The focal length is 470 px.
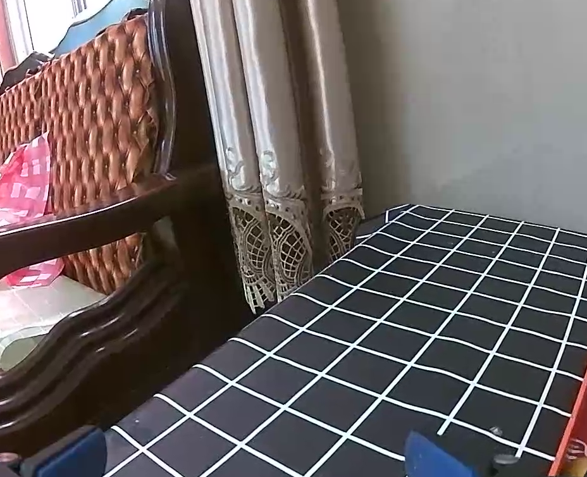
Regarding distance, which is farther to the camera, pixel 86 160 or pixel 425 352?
pixel 86 160

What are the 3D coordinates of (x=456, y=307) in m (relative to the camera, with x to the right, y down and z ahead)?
(0.130, 0.051, 0.358)

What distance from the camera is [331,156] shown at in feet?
1.94

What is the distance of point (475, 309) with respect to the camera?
1.153 feet

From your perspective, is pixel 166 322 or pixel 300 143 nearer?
pixel 300 143

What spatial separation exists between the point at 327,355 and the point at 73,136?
72.6cm

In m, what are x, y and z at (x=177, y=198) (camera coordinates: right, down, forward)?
(-0.157, -0.057, 0.632)

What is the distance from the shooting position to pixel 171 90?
2.173ft

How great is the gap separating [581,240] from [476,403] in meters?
0.31

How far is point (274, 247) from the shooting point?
60.2cm

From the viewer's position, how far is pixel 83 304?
26.48 inches

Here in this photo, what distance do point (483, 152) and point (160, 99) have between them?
46.3cm

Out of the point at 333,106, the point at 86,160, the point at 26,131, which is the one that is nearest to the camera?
the point at 333,106

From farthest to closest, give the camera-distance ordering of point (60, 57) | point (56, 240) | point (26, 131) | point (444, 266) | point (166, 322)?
1. point (26, 131)
2. point (60, 57)
3. point (166, 322)
4. point (56, 240)
5. point (444, 266)

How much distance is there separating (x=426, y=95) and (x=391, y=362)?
398 mm

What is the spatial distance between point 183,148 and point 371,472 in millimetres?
566

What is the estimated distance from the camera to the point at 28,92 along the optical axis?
0.99 meters

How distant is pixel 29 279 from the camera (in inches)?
31.21

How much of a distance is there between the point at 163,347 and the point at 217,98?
1.170ft

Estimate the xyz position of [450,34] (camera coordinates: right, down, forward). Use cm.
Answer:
(19.4, -25.9, 52.5)

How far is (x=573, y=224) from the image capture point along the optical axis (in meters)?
0.50

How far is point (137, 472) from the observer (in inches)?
9.00

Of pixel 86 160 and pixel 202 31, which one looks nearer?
pixel 202 31
